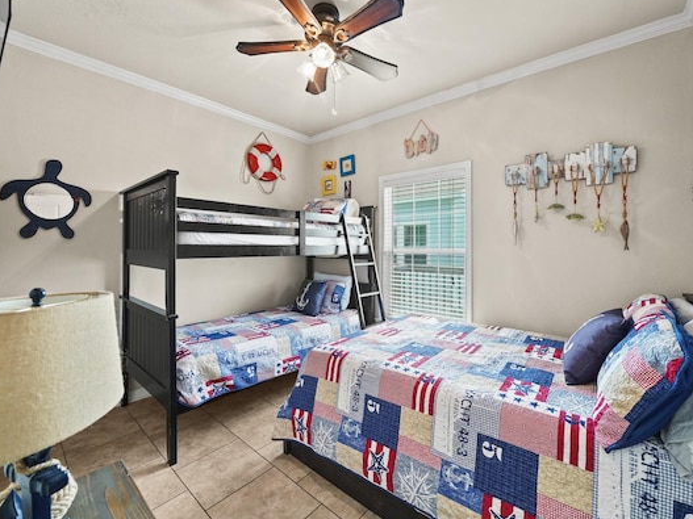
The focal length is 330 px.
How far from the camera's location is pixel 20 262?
7.89ft

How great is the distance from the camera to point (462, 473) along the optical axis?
1372mm

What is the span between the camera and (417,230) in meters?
3.36

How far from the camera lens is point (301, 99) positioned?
3.16 metres

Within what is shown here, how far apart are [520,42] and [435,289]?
2099 millimetres

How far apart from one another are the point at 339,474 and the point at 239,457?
0.69 meters

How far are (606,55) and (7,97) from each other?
13.7ft

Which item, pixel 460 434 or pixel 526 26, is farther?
pixel 526 26

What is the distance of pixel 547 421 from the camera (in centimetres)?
127

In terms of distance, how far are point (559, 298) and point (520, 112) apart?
1.52 m

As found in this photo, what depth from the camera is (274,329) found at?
9.56ft

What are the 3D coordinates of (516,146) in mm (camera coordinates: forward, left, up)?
(2651, -1394, 930)

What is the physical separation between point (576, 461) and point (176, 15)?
3.04m

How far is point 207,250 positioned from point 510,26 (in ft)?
8.30

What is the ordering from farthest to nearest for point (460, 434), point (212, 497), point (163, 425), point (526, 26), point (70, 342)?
point (163, 425)
point (526, 26)
point (212, 497)
point (460, 434)
point (70, 342)

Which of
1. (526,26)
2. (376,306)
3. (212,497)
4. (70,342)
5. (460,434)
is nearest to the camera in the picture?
(70,342)

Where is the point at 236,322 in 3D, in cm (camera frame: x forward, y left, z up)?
(318, 103, -59)

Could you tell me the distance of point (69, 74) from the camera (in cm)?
253

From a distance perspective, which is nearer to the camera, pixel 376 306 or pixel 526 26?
pixel 526 26

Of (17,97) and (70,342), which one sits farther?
(17,97)

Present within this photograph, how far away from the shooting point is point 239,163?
355 centimetres

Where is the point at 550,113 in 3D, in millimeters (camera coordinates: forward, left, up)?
(2489, -1581, 1133)

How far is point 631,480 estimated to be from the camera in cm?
107
